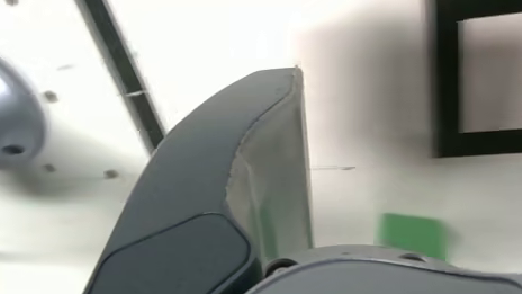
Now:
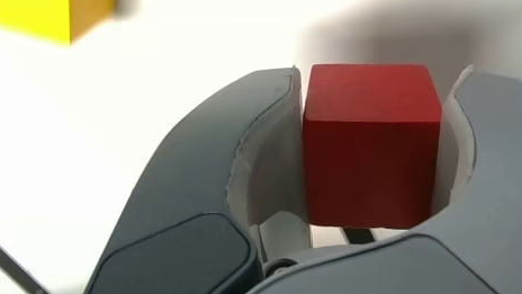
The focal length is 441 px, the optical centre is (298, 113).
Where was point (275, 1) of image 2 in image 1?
out of view
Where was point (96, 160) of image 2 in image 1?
out of view
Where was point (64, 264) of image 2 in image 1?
[189, 49]
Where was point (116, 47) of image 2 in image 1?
out of view
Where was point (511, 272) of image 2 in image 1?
out of view
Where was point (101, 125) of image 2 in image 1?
out of view
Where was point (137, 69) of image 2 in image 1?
out of view
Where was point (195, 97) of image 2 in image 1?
out of view
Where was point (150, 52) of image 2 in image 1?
out of view
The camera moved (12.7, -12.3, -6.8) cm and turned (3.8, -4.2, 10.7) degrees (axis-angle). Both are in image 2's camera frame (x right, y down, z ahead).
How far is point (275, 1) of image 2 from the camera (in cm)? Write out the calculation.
Match in image 1: out of view, so can't triangulate
Depth by eye ≈ 20.2 cm
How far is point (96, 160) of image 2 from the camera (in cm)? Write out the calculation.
Match in image 1: out of view, so can't triangulate
Depth by eye ≈ 26.8 cm
